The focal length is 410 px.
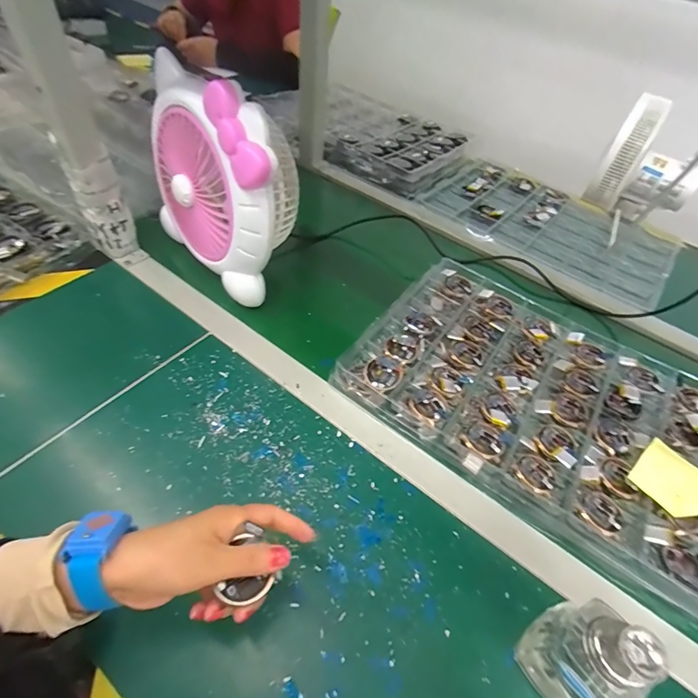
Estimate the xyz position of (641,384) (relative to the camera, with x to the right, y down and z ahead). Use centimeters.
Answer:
(38.1, 4.7, 53.6)

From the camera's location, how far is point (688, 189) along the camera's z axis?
3.051 feet

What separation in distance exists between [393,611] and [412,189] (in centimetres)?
71.5

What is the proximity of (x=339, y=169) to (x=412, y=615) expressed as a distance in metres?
0.787

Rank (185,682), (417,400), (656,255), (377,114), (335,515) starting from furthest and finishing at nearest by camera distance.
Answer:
(377,114)
(656,255)
(417,400)
(335,515)
(185,682)

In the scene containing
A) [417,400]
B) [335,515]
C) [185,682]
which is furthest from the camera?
[417,400]

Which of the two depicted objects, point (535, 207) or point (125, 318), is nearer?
point (125, 318)

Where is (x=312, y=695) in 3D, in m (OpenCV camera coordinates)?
(-0.029, 0.270, 0.321)

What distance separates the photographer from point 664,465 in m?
0.447

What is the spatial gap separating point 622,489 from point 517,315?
0.259 metres

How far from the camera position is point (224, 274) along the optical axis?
1.845 feet

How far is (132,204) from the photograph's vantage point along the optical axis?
71.4cm

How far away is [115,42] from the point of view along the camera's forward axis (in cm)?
121.7

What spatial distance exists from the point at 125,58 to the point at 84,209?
0.590 m

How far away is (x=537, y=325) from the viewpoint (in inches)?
23.38

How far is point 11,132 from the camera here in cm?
64.4

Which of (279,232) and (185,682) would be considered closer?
(185,682)

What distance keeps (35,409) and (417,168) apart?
0.746m

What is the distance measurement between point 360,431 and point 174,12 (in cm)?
119.2

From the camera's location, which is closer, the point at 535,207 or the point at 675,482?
the point at 675,482

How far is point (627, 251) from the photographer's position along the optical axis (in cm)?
76.0

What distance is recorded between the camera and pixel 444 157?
2.859ft

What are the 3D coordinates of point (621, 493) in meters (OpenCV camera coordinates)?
(0.290, 0.154, 0.437)
